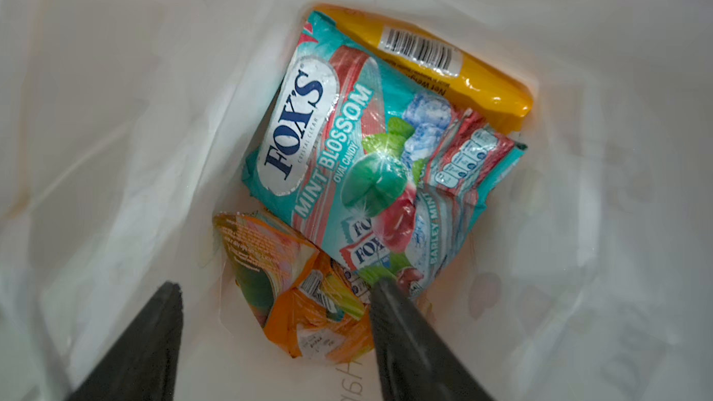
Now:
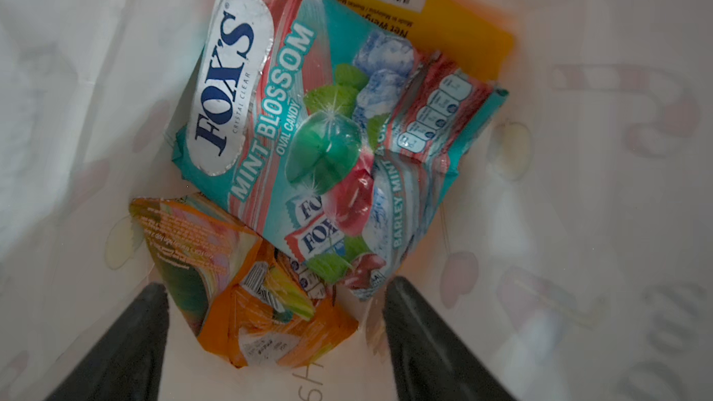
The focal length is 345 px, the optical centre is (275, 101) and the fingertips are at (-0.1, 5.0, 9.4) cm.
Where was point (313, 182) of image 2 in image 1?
[364, 206]
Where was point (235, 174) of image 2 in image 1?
[298, 196]
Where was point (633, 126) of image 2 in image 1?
[613, 188]
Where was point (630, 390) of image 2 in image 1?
[608, 376]
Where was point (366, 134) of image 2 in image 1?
[411, 173]
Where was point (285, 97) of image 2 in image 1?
[345, 139]
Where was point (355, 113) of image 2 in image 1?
[403, 155]
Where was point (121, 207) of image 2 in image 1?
[208, 218]
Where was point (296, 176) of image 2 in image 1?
[350, 201]
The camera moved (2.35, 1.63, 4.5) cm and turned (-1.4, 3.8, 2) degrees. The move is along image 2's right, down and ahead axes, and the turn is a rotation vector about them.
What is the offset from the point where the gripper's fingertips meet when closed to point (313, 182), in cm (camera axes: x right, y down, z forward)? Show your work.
Match in image 1: (364, 206)
Lens distortion: small
Corrected for the turn = (364, 206) rotated by (1.4, -3.8, -2) degrees = (343, 193)
Shift in x = 343 - 313 = 30 px
Pixels from centre = 343 - 275 = 68 px
Depth = (focal length * move right - pixels from centre * move ahead) / shift = (345 * 2.35 - 68 * 4.5) / 30 = (810.75 - 306) / 30 = 504.75 / 30 = 16.8 cm
Right of the camera ≈ 1.9 cm
Down from the camera ≈ 3.7 cm
From the fingertips = (right, down, depth) - fingertips = (1.9, 3.7, 16.8) - (-0.1, 5.0, 9.4) = (2.0, -1.3, 7.4) cm
Would closing now pinch that exact spot? no
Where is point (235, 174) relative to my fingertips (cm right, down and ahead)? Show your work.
Match in image 1: (298, 196)
Lens distortion: small
Corrected for the turn = (298, 196) rotated by (1.4, -3.8, -2) degrees = (278, 186)
Shift in x = 278 - 235 = 43 px
Pixels from centre = 278 - 275 = 3 px
Depth = (focal length * move right - pixels from centre * move ahead) / shift = (345 * 2.35 - 3 * 4.5) / 43 = (810.75 - 13.5) / 43 = 797.25 / 43 = 18.5 cm
Right of the camera ≈ -2.2 cm
Down from the camera ≈ 3.7 cm
From the fingertips = (right, down, depth) - fingertips = (-2.2, 3.7, 18.5) - (-0.1, 5.0, 9.4) = (-2.1, -1.3, 9.1) cm
Would closing now pinch that exact spot? no
